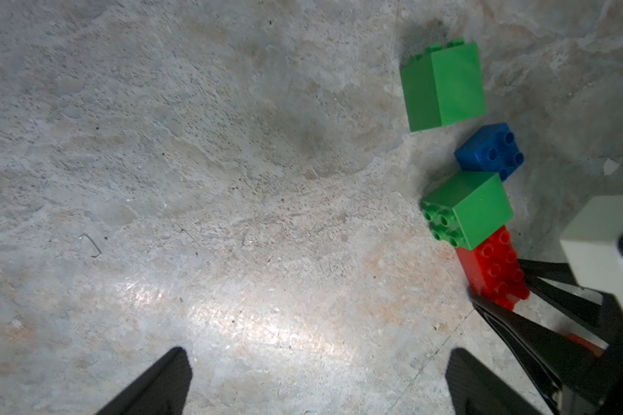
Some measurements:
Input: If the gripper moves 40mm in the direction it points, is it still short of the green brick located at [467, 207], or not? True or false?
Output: true
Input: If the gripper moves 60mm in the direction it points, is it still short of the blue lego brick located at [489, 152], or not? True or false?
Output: true
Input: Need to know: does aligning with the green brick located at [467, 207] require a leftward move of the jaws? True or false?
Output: false
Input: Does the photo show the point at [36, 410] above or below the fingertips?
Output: below
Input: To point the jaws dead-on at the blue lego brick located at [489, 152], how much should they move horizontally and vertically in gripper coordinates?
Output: right 11.3cm / up 3.4cm
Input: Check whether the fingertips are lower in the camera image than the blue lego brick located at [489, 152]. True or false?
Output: true
